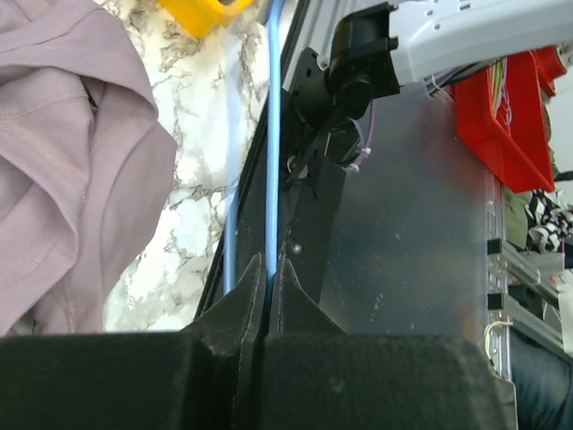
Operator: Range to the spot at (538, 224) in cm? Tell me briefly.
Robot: Roughly 94.3 centimetres from the viewpoint.
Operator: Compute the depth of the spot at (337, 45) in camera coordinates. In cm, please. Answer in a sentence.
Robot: The depth is 37.3 centimetres.
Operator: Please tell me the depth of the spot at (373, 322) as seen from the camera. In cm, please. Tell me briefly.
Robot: Maybe 45.8 centimetres.
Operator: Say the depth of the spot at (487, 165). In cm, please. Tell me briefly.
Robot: Looks like 78.0 centimetres.
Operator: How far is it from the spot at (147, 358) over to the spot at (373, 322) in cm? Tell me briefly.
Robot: 46.0 centimetres or so.
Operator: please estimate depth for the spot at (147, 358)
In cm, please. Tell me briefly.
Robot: 3.2 centimetres from the camera.
